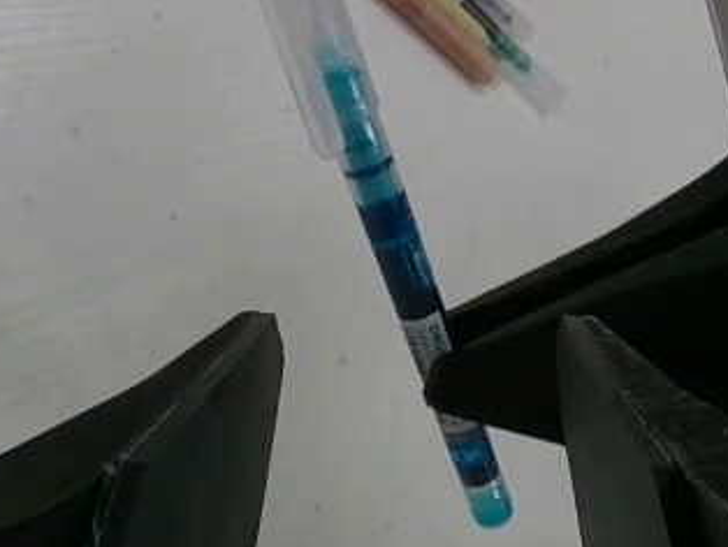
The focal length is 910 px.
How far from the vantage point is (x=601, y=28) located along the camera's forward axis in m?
0.497

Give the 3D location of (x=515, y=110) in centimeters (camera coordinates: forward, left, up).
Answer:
(42.3, -7.2, 7.7)

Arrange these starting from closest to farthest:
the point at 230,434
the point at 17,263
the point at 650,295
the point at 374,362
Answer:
the point at 230,434, the point at 650,295, the point at 17,263, the point at 374,362

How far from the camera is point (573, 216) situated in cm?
45.2

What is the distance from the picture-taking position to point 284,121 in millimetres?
318

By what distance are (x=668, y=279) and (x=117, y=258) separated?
0.163 metres

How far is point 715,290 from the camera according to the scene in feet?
0.533

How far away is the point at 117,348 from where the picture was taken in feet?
0.866

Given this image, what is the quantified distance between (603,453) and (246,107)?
0.742ft

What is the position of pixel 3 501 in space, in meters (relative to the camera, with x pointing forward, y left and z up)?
(0.078, 0.029, -0.019)

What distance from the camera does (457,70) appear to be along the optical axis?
39.4 centimetres

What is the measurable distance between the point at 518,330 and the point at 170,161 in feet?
0.480

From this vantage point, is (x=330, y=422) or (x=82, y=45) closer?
(x=82, y=45)

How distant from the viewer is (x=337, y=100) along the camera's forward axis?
15.8 cm

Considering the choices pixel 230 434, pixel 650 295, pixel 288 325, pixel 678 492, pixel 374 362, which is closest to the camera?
pixel 678 492

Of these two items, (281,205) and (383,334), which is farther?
(383,334)

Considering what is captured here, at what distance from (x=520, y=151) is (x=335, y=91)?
0.278 m

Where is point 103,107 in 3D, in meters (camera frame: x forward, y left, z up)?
(0.269, 0.075, 0.048)

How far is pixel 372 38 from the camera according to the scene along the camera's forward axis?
1.168 ft

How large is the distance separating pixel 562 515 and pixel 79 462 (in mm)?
355

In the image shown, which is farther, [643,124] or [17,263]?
[643,124]

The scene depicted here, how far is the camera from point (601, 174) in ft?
1.565
